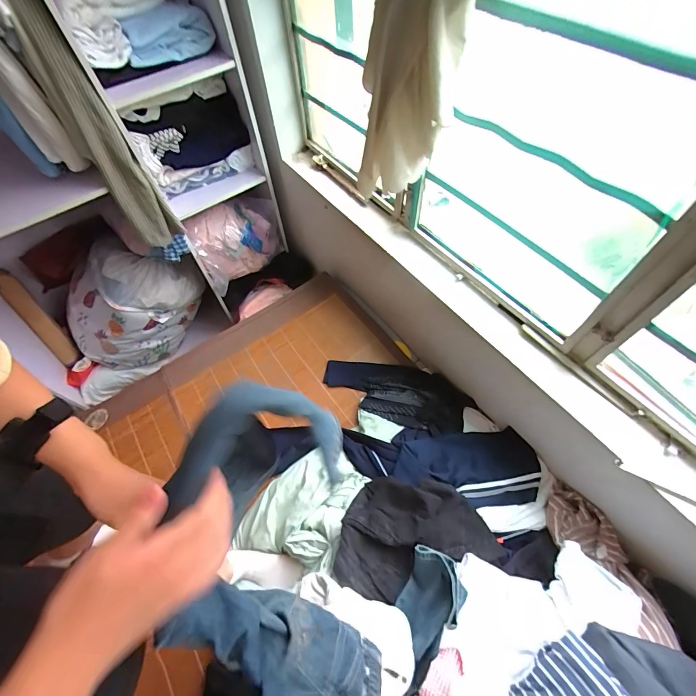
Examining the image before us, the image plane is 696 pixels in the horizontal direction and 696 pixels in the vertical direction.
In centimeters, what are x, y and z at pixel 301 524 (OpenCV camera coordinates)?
(-12.1, 45.7, 91.4)

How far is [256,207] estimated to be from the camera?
1.408m

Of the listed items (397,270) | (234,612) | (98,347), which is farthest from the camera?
(98,347)

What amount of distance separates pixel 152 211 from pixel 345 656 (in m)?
1.260

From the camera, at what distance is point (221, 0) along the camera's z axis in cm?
90.7

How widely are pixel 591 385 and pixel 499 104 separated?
0.624 m

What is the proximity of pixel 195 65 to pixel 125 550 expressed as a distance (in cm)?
129.5

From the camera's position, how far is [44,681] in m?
0.219

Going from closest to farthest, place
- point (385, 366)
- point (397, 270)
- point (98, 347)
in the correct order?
point (397, 270) → point (385, 366) → point (98, 347)

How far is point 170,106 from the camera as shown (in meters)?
1.068

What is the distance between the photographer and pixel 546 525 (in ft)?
2.806

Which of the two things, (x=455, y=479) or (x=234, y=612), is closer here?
(x=234, y=612)

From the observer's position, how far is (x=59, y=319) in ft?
5.049

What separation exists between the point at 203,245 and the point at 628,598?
5.343 feet

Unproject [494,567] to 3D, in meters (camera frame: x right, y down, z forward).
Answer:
(0.325, 0.486, 0.789)

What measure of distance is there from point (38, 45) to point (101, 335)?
988mm

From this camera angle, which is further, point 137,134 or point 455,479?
point 137,134

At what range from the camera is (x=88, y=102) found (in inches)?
34.74

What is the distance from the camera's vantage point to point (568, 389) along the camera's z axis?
76.1 cm

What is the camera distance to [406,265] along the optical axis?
1.003m

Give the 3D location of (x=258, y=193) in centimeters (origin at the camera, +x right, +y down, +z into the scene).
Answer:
(-35.6, -61.5, 136.6)

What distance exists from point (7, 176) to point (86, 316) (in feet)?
1.913

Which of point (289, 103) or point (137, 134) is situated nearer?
point (137, 134)
